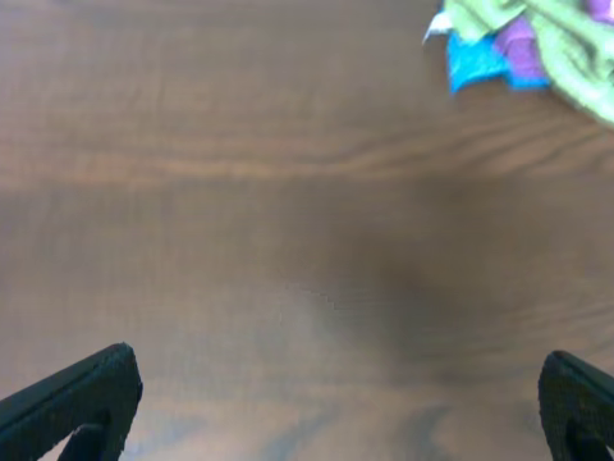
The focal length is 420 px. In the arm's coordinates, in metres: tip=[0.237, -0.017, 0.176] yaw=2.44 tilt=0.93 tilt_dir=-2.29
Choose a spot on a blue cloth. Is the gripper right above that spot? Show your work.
Blue cloth: at (476, 63)
Where the gripper would land: (327, 429)
Gap right in the image ~ 0.133 m
Gap up in the image ~ 0.302 m
Image right, in the arm's axes = (cos(yaw), sin(yaw)) = (cos(2.44), sin(2.44)) = (-0.764, 0.645)
Image up, in the arm's axes = (-sin(yaw), cos(yaw)) = (-0.645, -0.764)
Move = gap right * image right + gap up * image up = 0.133 * (-0.764, 0.645) + 0.302 * (-0.645, -0.764) = (-0.296, -0.145) m
New position = tip + move = (0.237, -0.017) + (-0.296, -0.145) = (-0.059, -0.162) m
Distance to move = sqrt((-0.296)**2 + (-0.145)**2) = 0.330 m
Lined up (within 0.02 m)? 0.330 >= 0.02, so no
